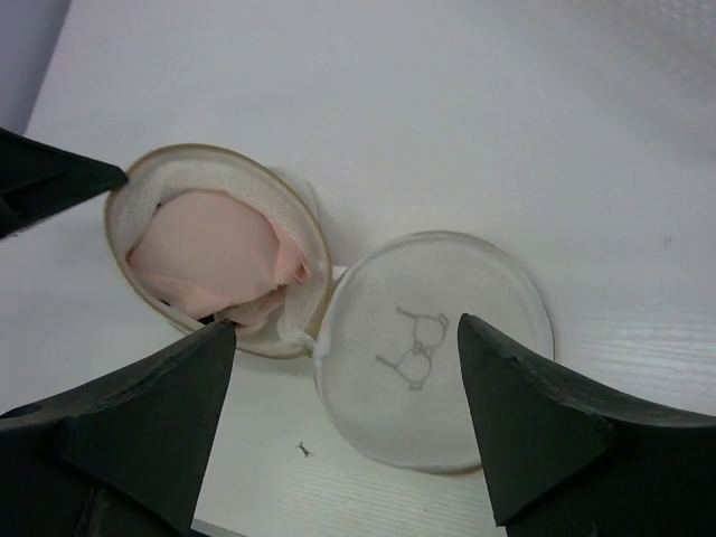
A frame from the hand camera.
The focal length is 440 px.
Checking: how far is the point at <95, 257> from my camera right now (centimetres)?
48.8 cm.

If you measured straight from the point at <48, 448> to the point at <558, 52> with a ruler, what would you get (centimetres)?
38.1 cm.

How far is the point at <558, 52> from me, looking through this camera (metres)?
0.329 m.

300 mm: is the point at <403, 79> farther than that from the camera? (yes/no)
Yes.

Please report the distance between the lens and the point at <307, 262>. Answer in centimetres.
33.0 cm.

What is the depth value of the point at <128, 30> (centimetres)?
59.3 cm.

